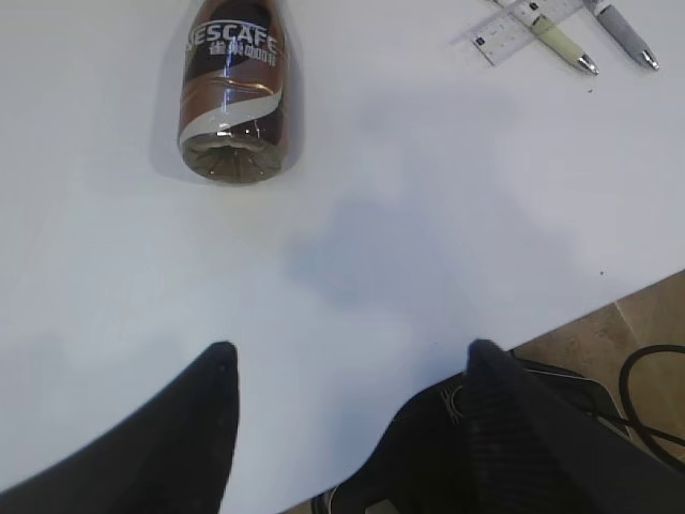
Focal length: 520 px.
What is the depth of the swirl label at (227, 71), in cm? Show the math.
Real span ≈ 5.3 cm
Opposite edges: (184, 71), (284, 72)
Apparent span = √((284 − 184)² + (72 − 71)²) = 100 px
Distance = focal length × real span ÷ apparent span = 520 × 5.3 ÷ 100 = 27.6 cm
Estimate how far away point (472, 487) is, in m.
0.289
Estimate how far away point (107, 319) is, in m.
0.290
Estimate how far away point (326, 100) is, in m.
0.338
